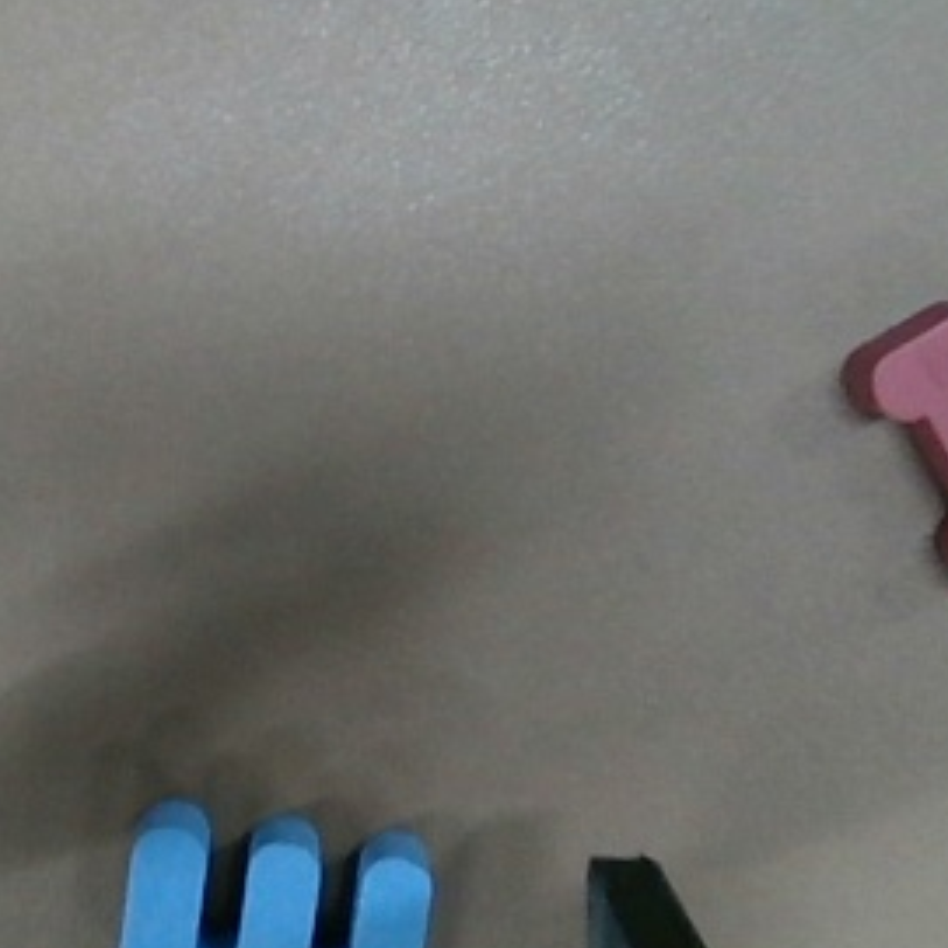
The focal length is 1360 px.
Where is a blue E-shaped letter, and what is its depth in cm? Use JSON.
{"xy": [281, 921], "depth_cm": 16.0}
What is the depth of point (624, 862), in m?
0.14
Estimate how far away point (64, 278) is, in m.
0.16
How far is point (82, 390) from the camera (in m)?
0.16
